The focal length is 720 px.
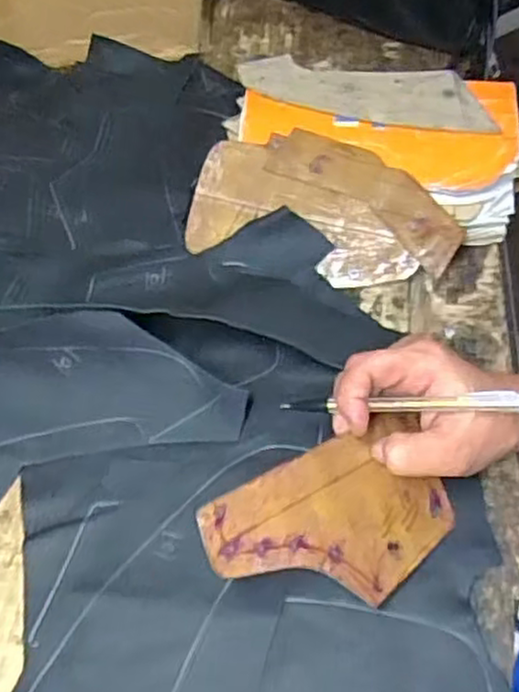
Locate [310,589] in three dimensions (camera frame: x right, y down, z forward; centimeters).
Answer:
(2.8, 12.7, 39.1)

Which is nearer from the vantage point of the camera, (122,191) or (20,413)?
(20,413)

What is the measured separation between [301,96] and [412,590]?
347 millimetres

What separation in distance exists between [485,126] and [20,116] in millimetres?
372

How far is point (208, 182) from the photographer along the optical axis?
515 mm

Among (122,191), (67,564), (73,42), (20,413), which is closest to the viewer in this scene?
(67,564)

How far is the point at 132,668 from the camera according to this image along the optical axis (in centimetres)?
38.3

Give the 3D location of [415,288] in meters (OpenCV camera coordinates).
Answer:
(0.108, -0.040, 0.488)

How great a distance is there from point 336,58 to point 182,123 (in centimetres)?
15.7

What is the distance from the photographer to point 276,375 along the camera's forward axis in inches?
18.20

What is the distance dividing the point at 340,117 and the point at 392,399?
23.4cm

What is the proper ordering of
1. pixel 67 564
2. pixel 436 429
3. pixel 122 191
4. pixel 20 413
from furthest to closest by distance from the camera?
pixel 122 191
pixel 20 413
pixel 67 564
pixel 436 429

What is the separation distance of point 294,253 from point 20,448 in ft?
0.703

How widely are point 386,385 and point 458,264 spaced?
157 millimetres

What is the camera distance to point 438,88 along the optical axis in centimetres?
51.4

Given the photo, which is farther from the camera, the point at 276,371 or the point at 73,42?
the point at 73,42

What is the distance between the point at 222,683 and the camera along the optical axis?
1.231ft

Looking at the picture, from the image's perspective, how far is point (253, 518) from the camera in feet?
1.159

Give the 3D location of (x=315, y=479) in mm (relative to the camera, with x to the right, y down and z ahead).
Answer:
(30, 67, 376)

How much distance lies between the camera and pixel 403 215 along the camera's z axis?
483 mm

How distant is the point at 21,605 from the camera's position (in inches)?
15.96

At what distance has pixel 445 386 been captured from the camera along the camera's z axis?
1.219ft

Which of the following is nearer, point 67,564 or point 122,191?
point 67,564
